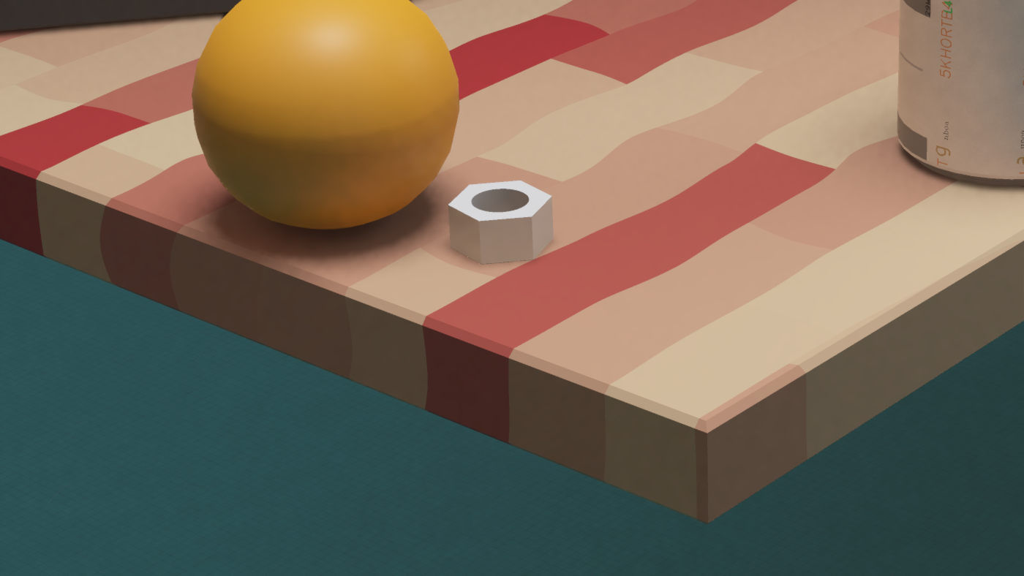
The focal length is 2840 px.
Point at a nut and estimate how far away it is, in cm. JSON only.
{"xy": [501, 222], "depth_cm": 79.3}
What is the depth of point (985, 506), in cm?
220.4
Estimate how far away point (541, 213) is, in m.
0.800
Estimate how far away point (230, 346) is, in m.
2.504
